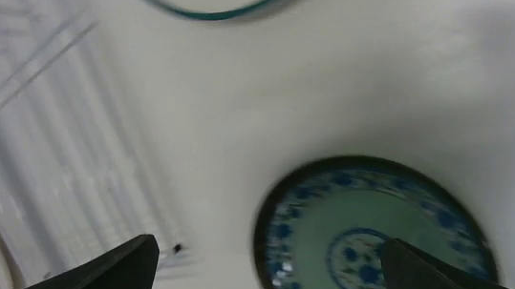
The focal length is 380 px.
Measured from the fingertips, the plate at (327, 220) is 10.7 cm away.
